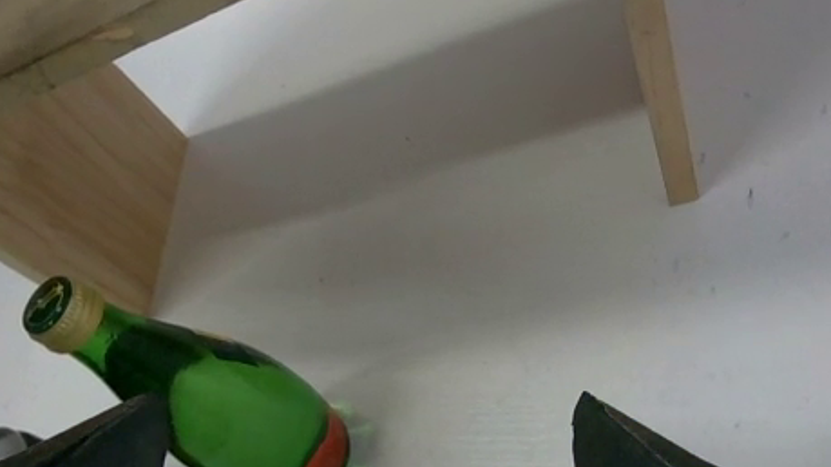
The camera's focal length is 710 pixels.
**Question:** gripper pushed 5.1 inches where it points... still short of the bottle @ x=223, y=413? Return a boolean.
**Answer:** False

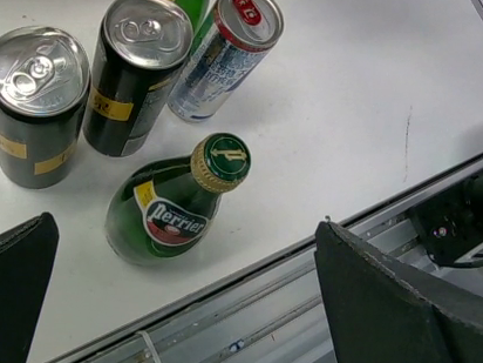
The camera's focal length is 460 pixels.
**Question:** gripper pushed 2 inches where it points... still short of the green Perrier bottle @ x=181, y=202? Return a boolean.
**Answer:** True

